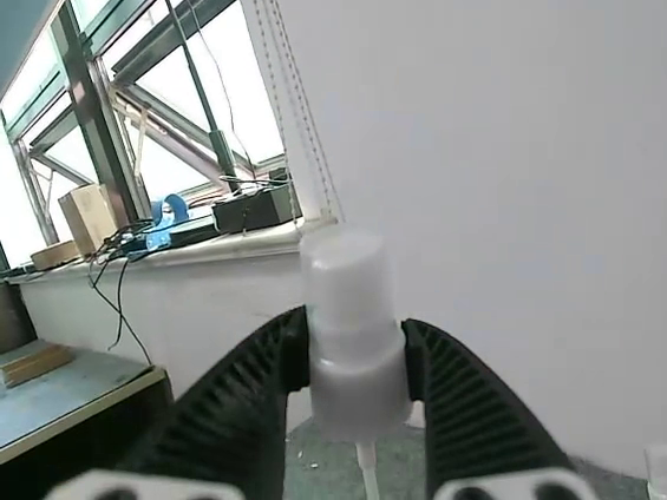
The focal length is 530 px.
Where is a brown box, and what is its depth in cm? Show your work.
Pixel: (89, 218)
Edge pixels: (68, 227), (111, 210)
Apparent span = sqrt((111 - 68)^2 + (227 - 210)^2) = 46 px
Physical span ≈ 12.7 cm
Distance = focal length * physical span / apparent span = 530 * 12.7 / 46 = 146.3 cm
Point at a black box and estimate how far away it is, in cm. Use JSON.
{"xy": [254, 211], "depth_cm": 89.1}
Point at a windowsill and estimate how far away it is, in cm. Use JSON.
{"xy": [237, 243], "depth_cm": 85.6}
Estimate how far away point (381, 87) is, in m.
0.59
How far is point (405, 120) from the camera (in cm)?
57.9
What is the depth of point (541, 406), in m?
0.54
